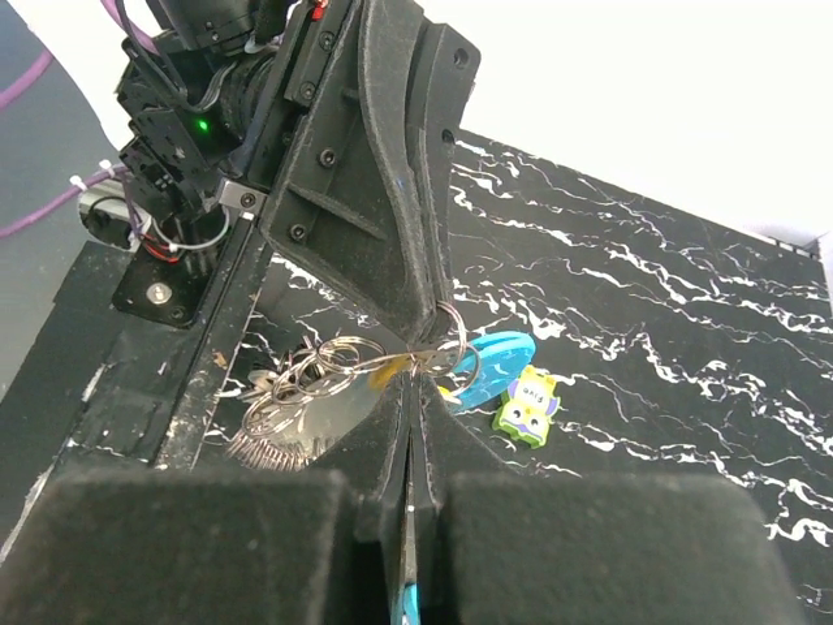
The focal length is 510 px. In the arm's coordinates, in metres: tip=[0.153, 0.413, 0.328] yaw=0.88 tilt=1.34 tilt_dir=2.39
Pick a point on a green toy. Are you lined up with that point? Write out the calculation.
Green toy: at (527, 410)
Where the gripper would land if lowered vertically: (314, 505)
Offset right in the image ≈ 0.188 m
Offset up in the image ≈ 0.088 m
Image right, in the arm's axes = (cos(yaw), sin(yaw)) = (cos(0.88), sin(0.88)) = (0.637, 0.771)
Image up, in the arm's axes = (-sin(yaw), cos(yaw)) = (-0.771, 0.637)
Move = offset right × image right + offset up × image up = 0.188 × (0.637, 0.771) + 0.088 × (-0.771, 0.637) = (0.052, 0.201) m
Target = tip + move = (0.153, 0.413) + (0.052, 0.201) = (0.205, 0.614) m
Length of the move = √(0.052² + 0.201²) = 0.208 m
Lined up (within 0.02 m)? 0.208 ≥ 0.02, so no
